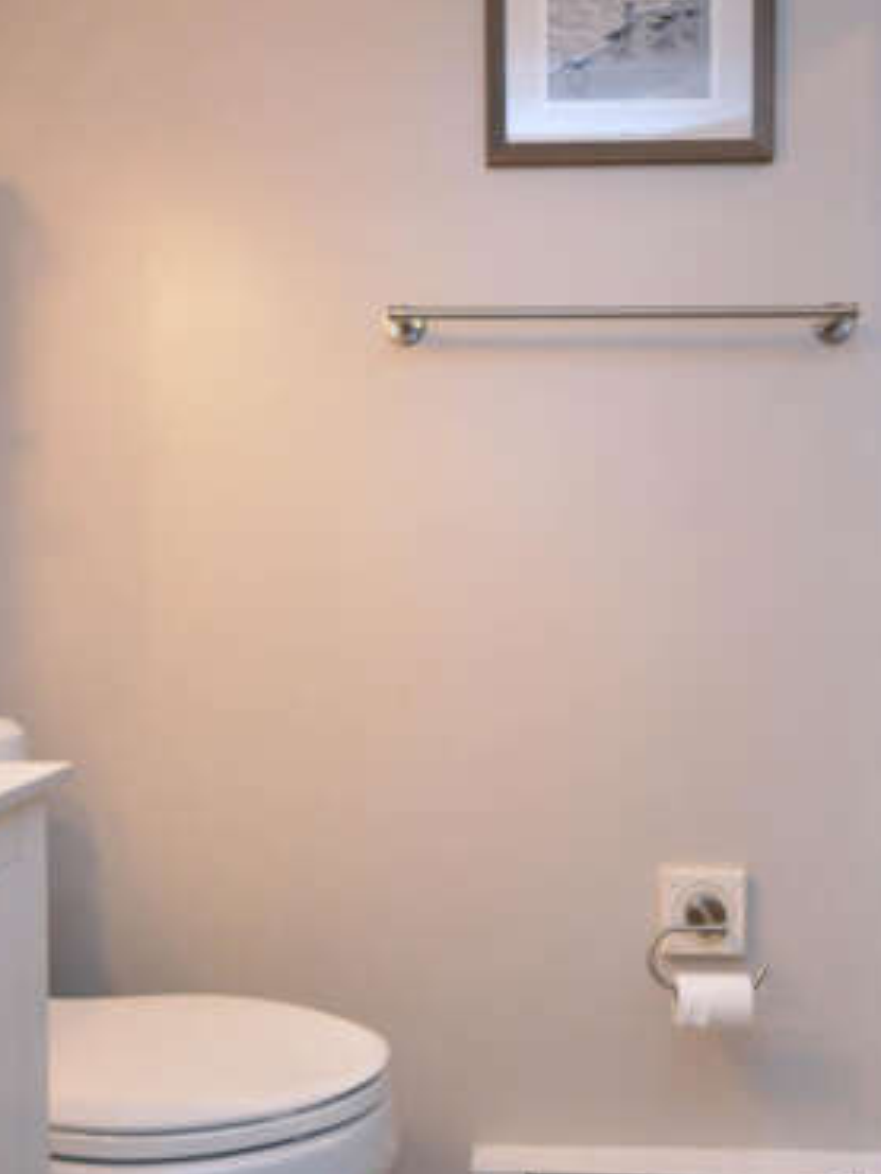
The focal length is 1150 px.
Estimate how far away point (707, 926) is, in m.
1.57
